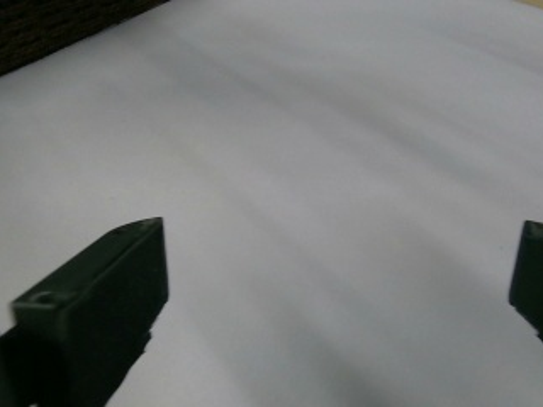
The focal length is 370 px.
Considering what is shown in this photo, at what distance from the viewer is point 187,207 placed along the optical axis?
0.22 metres

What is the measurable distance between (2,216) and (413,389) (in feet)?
0.82

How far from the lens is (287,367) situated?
162 millimetres

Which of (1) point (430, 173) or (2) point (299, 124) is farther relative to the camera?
(2) point (299, 124)

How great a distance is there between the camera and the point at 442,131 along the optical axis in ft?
0.76

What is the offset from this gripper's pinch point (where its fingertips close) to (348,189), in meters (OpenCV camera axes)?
(0.028, -0.015, 0.104)

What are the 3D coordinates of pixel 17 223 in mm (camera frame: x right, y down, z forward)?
(-152, 12, 234)

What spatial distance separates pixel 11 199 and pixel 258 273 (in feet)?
0.57

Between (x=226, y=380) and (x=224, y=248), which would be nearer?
(x=226, y=380)

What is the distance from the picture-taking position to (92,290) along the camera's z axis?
2.47 inches

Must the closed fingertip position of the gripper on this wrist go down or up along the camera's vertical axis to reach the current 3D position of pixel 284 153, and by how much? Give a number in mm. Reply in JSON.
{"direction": "up", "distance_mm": 39}

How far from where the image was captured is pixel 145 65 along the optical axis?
32.1 centimetres

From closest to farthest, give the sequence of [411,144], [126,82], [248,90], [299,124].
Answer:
[411,144], [299,124], [248,90], [126,82]

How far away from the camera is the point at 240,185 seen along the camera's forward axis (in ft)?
0.75

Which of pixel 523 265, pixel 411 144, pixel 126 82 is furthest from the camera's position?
pixel 126 82

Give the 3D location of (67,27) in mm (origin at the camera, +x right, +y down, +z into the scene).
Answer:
(-181, -157, 342)

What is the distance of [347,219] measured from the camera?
203mm

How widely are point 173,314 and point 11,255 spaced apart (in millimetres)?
109

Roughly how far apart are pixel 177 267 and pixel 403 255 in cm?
11.9

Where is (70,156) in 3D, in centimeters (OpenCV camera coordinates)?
(-13.7, -3.2, 26.4)

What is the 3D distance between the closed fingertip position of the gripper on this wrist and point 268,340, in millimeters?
84

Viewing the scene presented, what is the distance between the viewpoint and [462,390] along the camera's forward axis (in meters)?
0.14

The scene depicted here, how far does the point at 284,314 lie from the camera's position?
0.578 ft

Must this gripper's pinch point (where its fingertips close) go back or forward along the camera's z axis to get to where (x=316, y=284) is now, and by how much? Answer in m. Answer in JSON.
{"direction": "forward", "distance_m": 0.072}

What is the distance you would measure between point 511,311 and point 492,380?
3.4cm

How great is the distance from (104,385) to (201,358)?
11.3 centimetres

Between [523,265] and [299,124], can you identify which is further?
[299,124]
